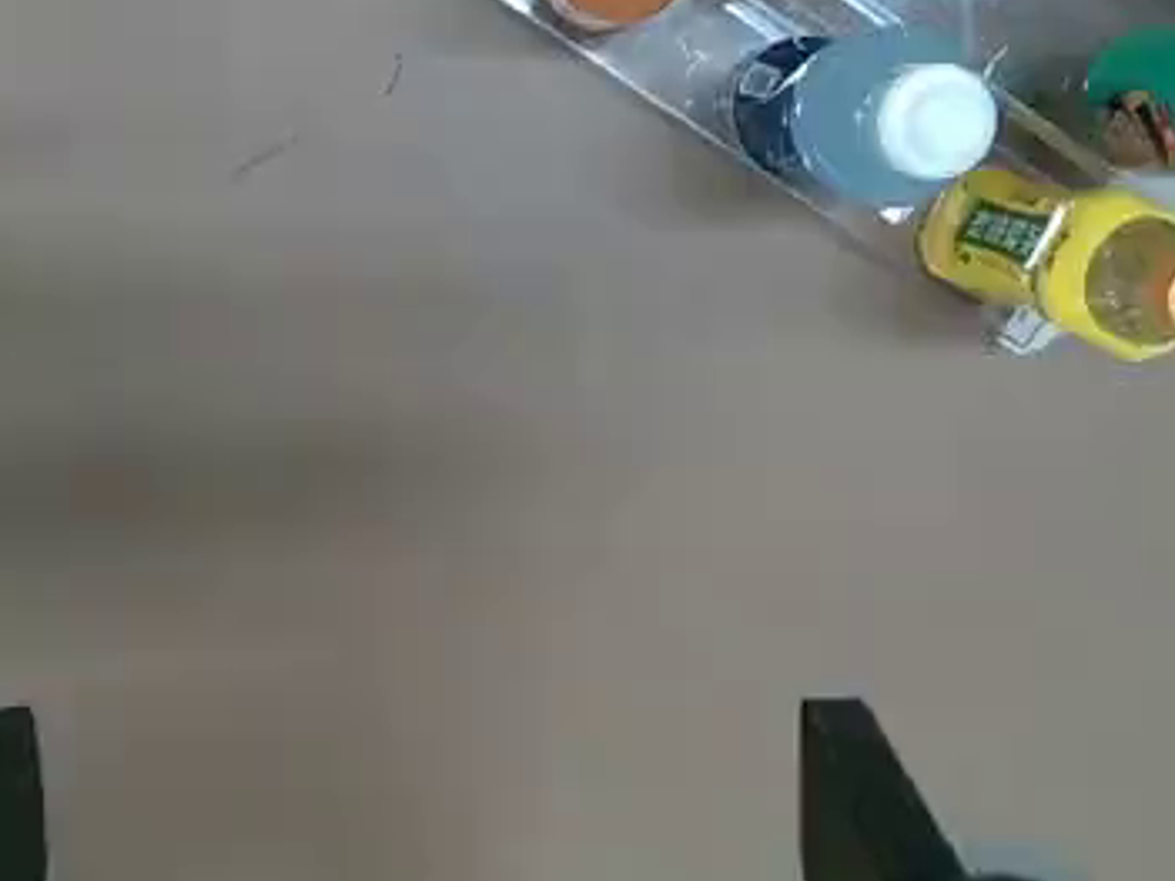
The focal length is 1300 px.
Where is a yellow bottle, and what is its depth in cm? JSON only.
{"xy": [1126, 276], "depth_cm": 48.5}
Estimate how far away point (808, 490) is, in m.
0.689
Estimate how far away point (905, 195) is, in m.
0.471
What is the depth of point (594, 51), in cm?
65.6
